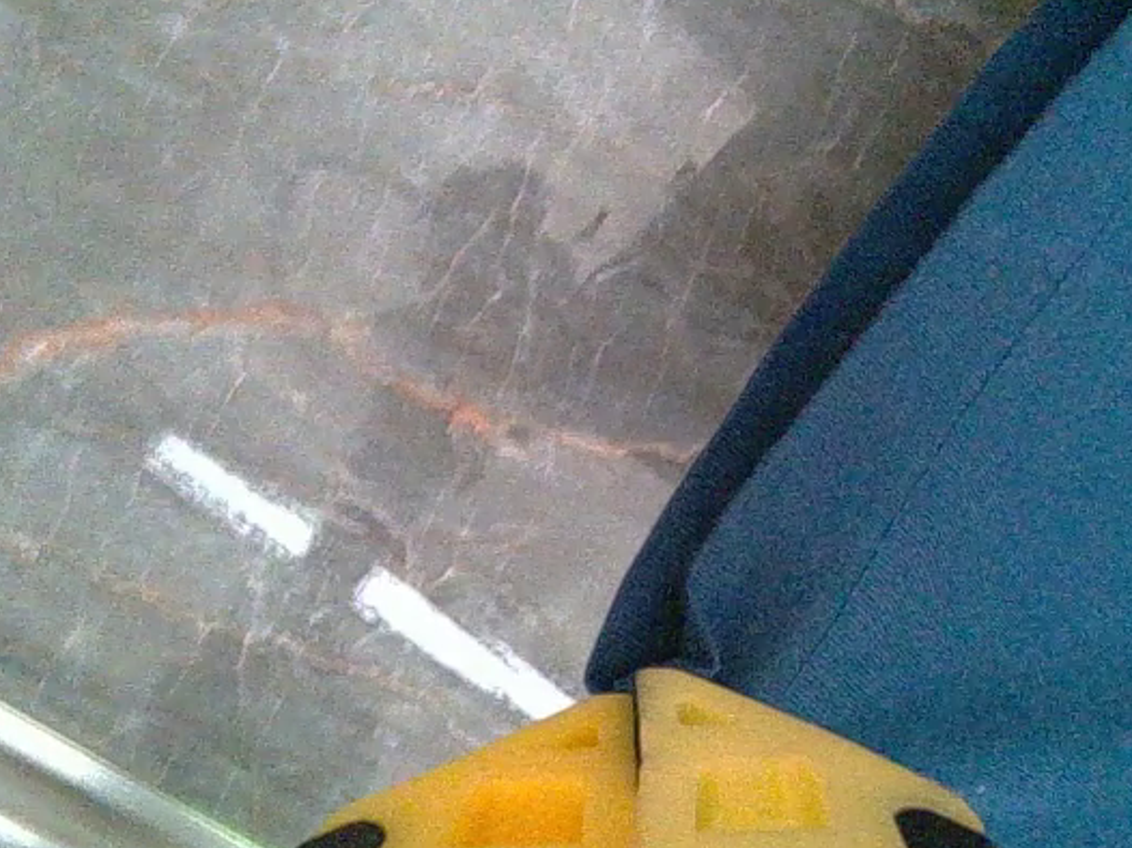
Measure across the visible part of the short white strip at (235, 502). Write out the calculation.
Real span ≈ 4.1 cm
Edge pixels: (154, 450), (308, 549)
Span in the image = √((308 - 154)² + (549 - 450)²) = 183 px
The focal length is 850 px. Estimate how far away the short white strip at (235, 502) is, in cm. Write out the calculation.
Distance from the camera = focal length · real span / span in the image = 850 · 4.1 / 183 = 19.0 cm
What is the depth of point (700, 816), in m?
0.067
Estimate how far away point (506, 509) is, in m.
0.211
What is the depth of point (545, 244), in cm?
19.9
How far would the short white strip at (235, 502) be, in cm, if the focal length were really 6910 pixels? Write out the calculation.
Distance from the camera = focal length · real span / span in the image = 6910 · 4.1 / 183 = 154.8 cm
